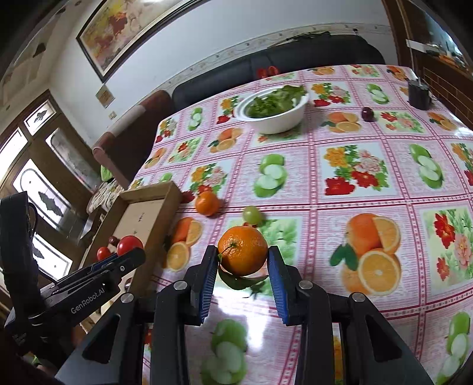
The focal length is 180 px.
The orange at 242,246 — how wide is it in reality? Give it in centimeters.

The orange at 242,246 measures 3.1 cm across.

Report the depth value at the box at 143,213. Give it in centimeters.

In camera coordinates, the box at 143,213 has a depth of 33.3 cm.

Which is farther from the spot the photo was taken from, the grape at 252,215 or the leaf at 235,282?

Of the grape at 252,215 and the leaf at 235,282, the one farther from the camera is the grape.

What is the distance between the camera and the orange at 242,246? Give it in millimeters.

The orange at 242,246 has a depth from the camera of 111 mm.

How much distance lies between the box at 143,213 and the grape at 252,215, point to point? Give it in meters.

Going straight from the box at 143,213 to the grape at 252,215 covers 0.243 m.

